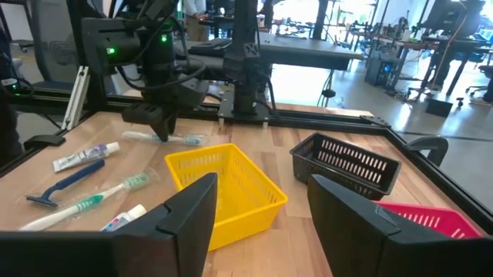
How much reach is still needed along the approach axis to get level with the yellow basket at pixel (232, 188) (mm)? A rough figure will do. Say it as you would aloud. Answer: Two hundred forty-seven millimetres
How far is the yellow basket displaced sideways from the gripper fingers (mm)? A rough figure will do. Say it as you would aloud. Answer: Left thirty millimetres
